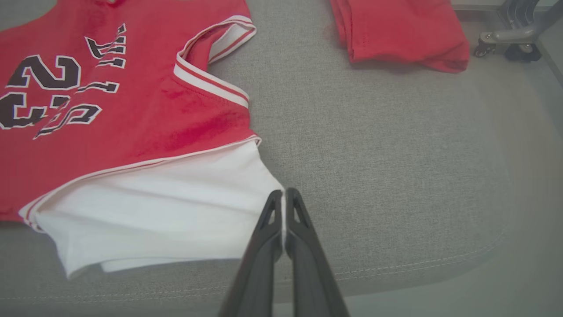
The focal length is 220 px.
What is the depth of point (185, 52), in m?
0.219
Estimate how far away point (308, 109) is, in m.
0.222
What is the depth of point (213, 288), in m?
0.181
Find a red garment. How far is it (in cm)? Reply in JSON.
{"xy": [403, 31], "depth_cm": 22.0}
